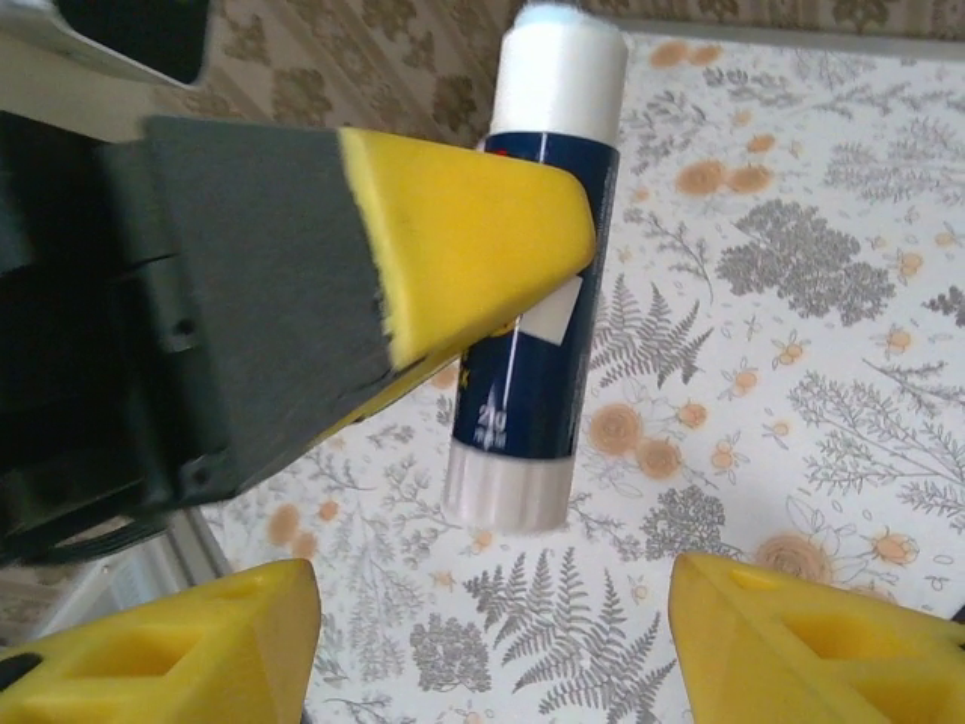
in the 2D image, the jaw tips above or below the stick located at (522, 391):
below
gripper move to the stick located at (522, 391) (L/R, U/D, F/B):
0.5cm right, 2.3cm up and 2.2cm forward
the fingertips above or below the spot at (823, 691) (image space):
above
